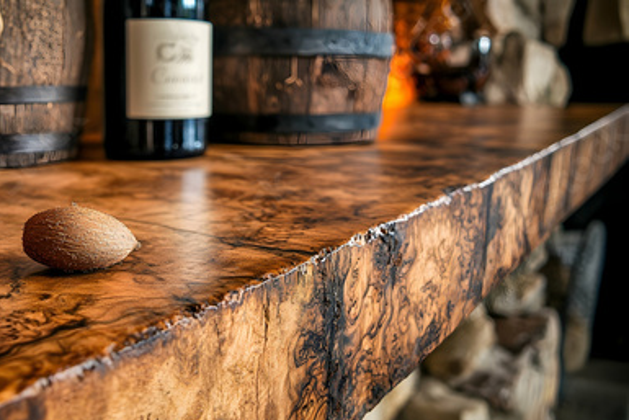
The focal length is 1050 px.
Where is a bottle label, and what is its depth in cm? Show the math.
Position in the image: (169, 69)
Edges: (169, 20), (170, 118)
Size in pixels = √((170 - 169)² + (118 - 20)²) = 98 px
True size ≈ 7.4 cm
Depth = focal length × true size / size in pixels = 1050 × 7.4 / 98 = 79.3 cm
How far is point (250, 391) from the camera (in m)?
0.502
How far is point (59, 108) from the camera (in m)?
0.784
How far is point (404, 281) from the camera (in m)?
0.603
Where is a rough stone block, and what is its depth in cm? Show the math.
Position in the image: (463, 348)
Edges: (437, 376), (489, 317)
Size in pixels = √((489 - 437)² + (376 - 317)²) = 79 px
True size ≈ 10.7 cm
Depth = focal length × true size / size in pixels = 1050 × 10.7 / 79 = 142.2 cm
